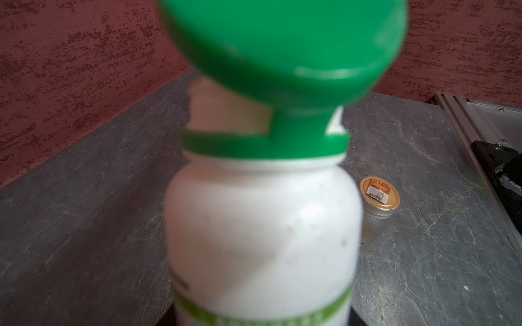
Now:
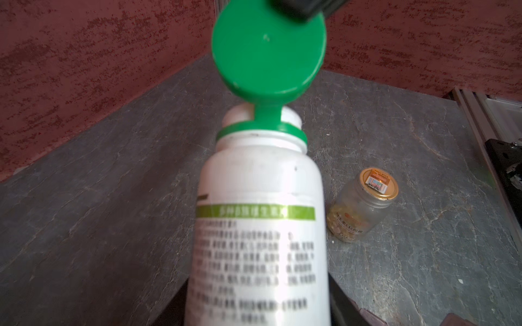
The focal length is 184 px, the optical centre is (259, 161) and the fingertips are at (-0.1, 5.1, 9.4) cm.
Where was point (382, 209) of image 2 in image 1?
[384, 219]
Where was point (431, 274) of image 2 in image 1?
[436, 283]
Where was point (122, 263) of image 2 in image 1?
[106, 297]
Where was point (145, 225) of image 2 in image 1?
[132, 251]
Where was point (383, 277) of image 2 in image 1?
[389, 290]
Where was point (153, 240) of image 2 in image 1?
[142, 267]
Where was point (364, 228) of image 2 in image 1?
[367, 240]
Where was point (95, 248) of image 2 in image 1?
[75, 282]
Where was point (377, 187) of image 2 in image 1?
[378, 196]
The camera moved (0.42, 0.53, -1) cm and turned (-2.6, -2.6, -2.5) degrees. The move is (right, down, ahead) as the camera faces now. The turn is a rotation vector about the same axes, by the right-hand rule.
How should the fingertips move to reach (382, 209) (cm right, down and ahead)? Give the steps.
In image 1: (384, 219)
Lens distortion: small, but non-square pixels can throw off triangulation
Depth by eye ≈ 18.5 cm
Right of the camera ≈ 12.4 cm
Down from the camera ≈ 4.5 cm
Offset = (right, down, depth) − fingertips = (12.4, 4.5, 18.5) − (-0.1, 5.1, 9.4) = (12.5, -0.6, 9.1) cm
Between the fingers? no
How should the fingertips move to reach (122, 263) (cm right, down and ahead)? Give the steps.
In image 1: (106, 297)
Lens distortion: small, but non-square pixels can throw off triangulation
Depth by eye ≈ 21.9 cm
Right of the camera ≈ -16.4 cm
Down from the camera ≈ 11.4 cm
Offset = (right, down, depth) − fingertips = (-16.4, 11.4, 21.9) − (-0.1, 5.1, 9.4) = (-16.3, 6.3, 12.5) cm
Between the fingers? no
